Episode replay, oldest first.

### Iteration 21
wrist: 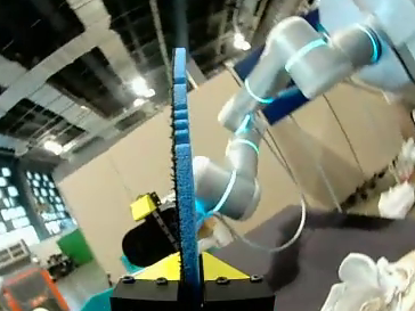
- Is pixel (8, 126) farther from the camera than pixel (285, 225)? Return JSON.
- {"value": true}
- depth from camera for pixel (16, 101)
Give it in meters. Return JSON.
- {"value_m": 4.73}
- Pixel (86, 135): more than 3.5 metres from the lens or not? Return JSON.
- {"value": true}
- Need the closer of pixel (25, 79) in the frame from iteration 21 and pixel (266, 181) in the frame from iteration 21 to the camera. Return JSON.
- {"value": "pixel (266, 181) in the frame from iteration 21"}

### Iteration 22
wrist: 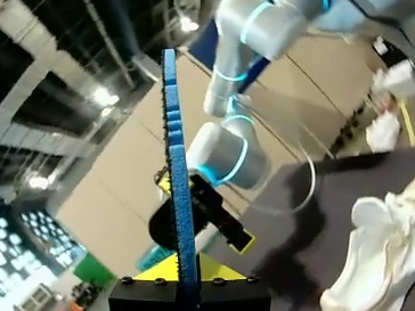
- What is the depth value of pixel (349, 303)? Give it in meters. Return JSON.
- {"value_m": 0.22}
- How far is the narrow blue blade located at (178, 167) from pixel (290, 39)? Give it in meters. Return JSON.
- {"value_m": 0.49}
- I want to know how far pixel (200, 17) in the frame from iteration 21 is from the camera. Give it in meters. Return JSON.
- {"value_m": 6.23}
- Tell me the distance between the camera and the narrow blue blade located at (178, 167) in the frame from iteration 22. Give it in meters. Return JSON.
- {"value_m": 0.10}
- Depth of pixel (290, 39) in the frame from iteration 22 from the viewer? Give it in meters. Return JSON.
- {"value_m": 0.47}
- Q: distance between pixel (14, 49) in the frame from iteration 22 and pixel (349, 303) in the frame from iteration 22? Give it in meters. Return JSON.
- {"value_m": 5.83}
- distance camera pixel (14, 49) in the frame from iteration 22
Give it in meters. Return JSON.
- {"value_m": 3.46}
